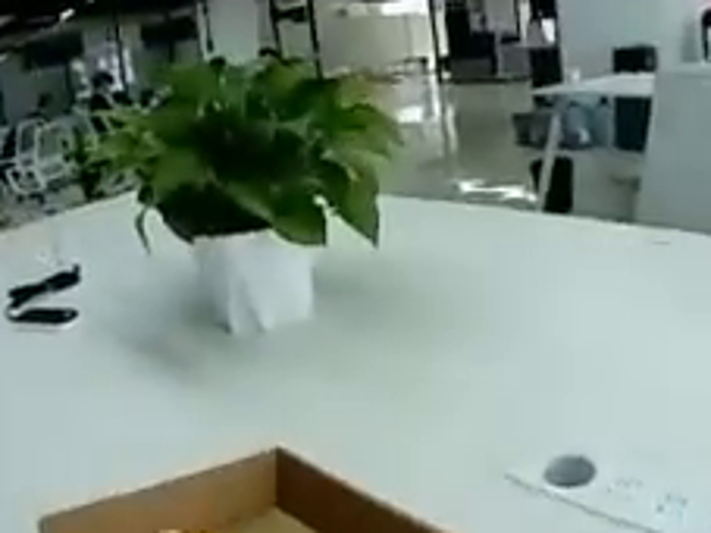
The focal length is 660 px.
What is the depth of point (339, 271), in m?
0.965
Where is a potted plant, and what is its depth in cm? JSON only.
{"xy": [261, 148], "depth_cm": 69.6}
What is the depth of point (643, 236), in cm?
93.2
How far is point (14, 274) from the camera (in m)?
1.188
